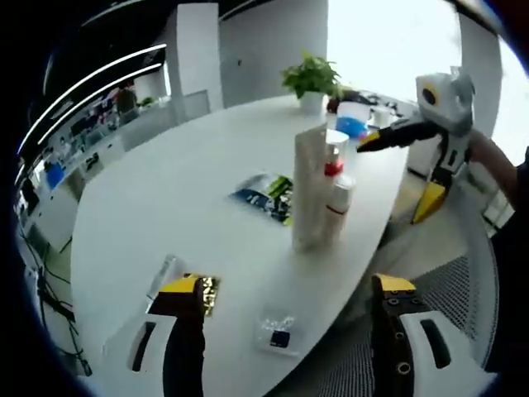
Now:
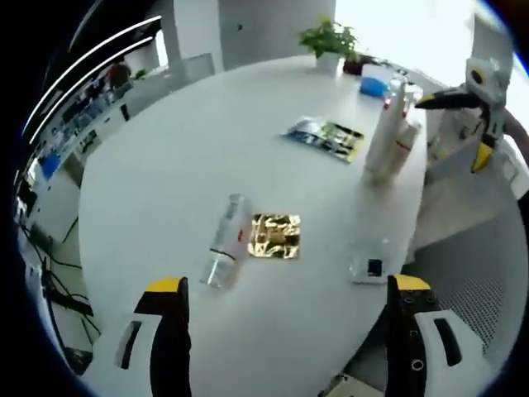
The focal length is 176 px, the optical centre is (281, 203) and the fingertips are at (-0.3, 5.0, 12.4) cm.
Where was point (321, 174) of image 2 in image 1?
[254, 239]
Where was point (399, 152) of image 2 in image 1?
[330, 217]
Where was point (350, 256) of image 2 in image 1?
[258, 325]
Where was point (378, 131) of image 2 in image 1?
[296, 197]
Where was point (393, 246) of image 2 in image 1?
[303, 321]
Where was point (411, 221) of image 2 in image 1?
[347, 288]
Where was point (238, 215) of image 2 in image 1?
[168, 273]
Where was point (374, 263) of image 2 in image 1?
[278, 334]
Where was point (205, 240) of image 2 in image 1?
[145, 288]
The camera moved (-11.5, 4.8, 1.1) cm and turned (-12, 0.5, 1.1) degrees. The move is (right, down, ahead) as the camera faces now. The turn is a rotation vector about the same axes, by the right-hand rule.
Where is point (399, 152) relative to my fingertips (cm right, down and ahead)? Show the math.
Match in image 1: (330, 217)
Lens distortion: too large to triangulate
Depth by eye: about 21.5 cm
Right of the camera: about 18.0 cm
Down from the camera: about -7.8 cm
From the fingertips = (right, down, depth) - fingertips = (18.0, -7.8, 21.5) - (-0.3, 5.0, 12.4) = (18.3, -12.8, 9.1) cm
Between the fingers? no
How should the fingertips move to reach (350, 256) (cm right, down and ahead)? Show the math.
Match in image 1: (258, 325)
Lens distortion: too large to triangulate
Depth by eye: about 20.1 cm
Right of the camera: about 8.7 cm
Down from the camera: about 6.6 cm
From the fingertips = (right, down, depth) - fingertips = (8.7, 6.6, 20.1) - (-0.3, 5.0, 12.4) = (9.0, 1.6, 7.7) cm
Between the fingers? no
